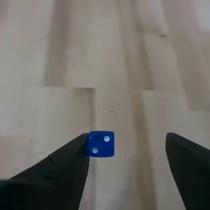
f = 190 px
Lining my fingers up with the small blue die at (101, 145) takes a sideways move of 1.6 cm left.
